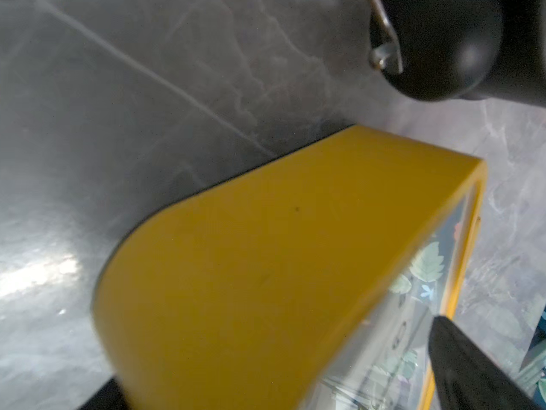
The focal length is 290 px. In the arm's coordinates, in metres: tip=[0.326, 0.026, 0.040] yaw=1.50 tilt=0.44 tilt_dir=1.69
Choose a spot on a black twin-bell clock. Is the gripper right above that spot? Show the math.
Black twin-bell clock: pixel (522, 9)
Spot straight below the gripper: (274, 275)
Error right in the picture ≈ 0.046 m
Error up in the picture ≈ 0.089 m
Picture right, in the arm's axes = (cos(yaw), sin(yaw)) = (cos(1.50), sin(1.50)) = (0.071, 0.997)
Picture up, in the arm's axes = (-sin(yaw), cos(yaw)) = (-0.997, 0.071)
Move = error right × picture right + error up × picture up = 0.046 × (0.071, 0.997) + 0.089 × (-0.997, 0.071) = (-0.085, 0.052) m
Goal = tip + move = (0.326, 0.026) + (-0.085, 0.052) = (0.241, 0.078) m
Length of the move = √((-0.085)² + 0.052²) = 0.100 m
Lined up (within 0.02 m)? 0.100 ≥ 0.02, so no
